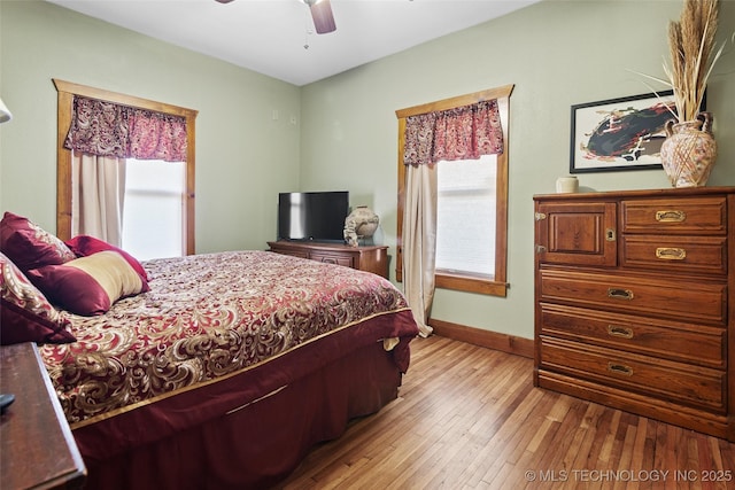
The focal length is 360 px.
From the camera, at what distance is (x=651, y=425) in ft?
6.61

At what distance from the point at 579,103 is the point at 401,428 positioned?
8.64 ft

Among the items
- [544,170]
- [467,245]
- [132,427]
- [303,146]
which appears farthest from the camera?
[303,146]

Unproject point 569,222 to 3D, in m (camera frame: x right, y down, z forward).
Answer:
(1.30, -0.15, 2.34)

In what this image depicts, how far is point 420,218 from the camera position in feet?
11.9

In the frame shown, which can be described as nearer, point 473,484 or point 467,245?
point 473,484

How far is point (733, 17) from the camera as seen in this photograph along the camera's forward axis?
222 centimetres

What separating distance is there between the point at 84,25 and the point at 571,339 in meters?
4.60

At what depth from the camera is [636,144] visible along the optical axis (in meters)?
2.51

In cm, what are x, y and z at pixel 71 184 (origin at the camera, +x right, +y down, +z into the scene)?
(-255, -52, 312)

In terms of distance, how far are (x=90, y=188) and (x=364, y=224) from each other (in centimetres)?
251

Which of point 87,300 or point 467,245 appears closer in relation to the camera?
point 87,300

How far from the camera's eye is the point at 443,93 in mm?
3496

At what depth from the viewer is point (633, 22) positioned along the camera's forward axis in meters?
2.52

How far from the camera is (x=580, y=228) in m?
2.30

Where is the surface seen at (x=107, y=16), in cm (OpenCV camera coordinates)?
(-228, -200, 317)

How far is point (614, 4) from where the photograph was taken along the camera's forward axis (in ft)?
8.47

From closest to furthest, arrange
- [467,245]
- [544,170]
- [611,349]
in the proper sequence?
1. [611,349]
2. [544,170]
3. [467,245]

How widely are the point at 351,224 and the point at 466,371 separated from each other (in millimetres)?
1829

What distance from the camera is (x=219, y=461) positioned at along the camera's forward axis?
140 centimetres

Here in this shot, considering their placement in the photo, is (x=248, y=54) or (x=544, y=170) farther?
(x=248, y=54)

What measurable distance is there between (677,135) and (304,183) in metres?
3.83

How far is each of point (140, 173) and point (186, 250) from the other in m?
0.87
